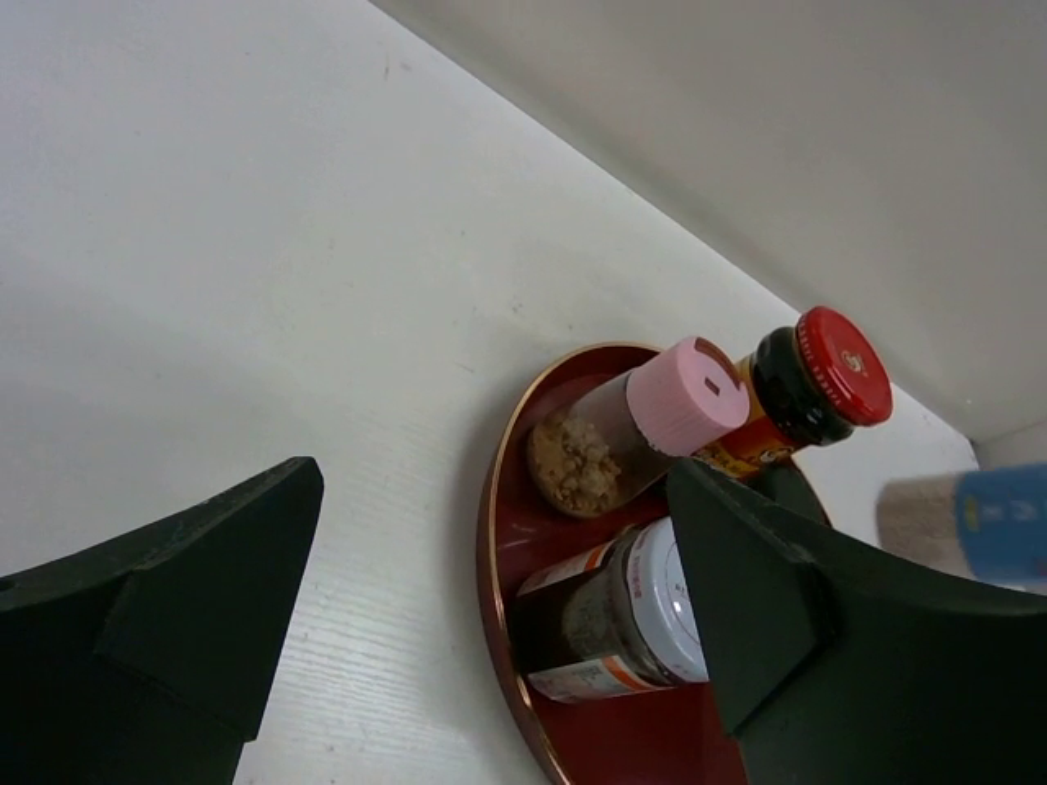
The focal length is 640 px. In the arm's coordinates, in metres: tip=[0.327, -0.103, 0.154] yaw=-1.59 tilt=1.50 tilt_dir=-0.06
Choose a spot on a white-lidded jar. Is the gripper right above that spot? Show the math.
White-lidded jar: at (601, 622)
Spot straight below the gripper: (287, 616)
Offset right in the picture ≈ 0.099 m
Offset up in the picture ≈ -0.001 m
Picture right, in the arm's axes = (cos(yaw), sin(yaw)) = (cos(-1.59), sin(-1.59)) = (-0.019, -1.000)
Picture up, in the arm's axes = (-sin(yaw), cos(yaw)) = (1.000, -0.019)
Move = offset right * picture right + offset up * picture up = 0.099 * (-0.019, -1.000) + (-0.001) * (1.000, -0.019) = (-0.003, -0.099) m
Target = tip + move = (0.327, -0.103) + (-0.003, -0.099) = (0.324, -0.202) m
Length of the move = sqrt((-0.003)^2 + (-0.099)^2) = 0.099 m
Lined up (within 0.02 m)? 0.099 >= 0.02, so no
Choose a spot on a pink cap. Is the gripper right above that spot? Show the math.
Pink cap: at (689, 396)
Spot straight below the gripper: (287, 616)
Offset right in the picture ≈ 0.115 m
Offset up in the picture ≈ 0.084 m
Picture right, in the arm's axes = (cos(yaw), sin(yaw)) = (cos(-1.59), sin(-1.59)) = (-0.019, -1.000)
Picture up, in the arm's axes = (-sin(yaw), cos(yaw)) = (1.000, -0.019)
Move = offset right * picture right + offset up * picture up = 0.115 * (-0.019, -1.000) + 0.084 * (1.000, -0.019) = (0.082, -0.117) m
Target = tip + move = (0.327, -0.103) + (0.082, -0.117) = (0.409, -0.220) m
Length of the move = sqrt(0.082^2 + (-0.117)^2) = 0.143 m
Lined up (within 0.02 m)? 0.143 >= 0.02, so no
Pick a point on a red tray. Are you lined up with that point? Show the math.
Red tray: at (656, 736)
Spot straight below the gripper: (287, 616)
Offset right in the picture ≈ 0.191 m
Offset up in the picture ≈ -0.027 m
Picture right, in the arm's axes = (cos(yaw), sin(yaw)) = (cos(-1.59), sin(-1.59)) = (-0.019, -1.000)
Picture up, in the arm's axes = (-sin(yaw), cos(yaw)) = (1.000, -0.019)
Move = offset right * picture right + offset up * picture up = 0.191 * (-0.019, -1.000) + (-0.027) * (1.000, -0.019) = (-0.031, -0.190) m
Target = tip + move = (0.327, -0.103) + (-0.031, -0.190) = (0.296, -0.293) m
Length of the move = sqrt((-0.031)^2 + (-0.190)^2) = 0.193 m
Lined up (within 0.02 m)? 0.193 >= 0.02, so no
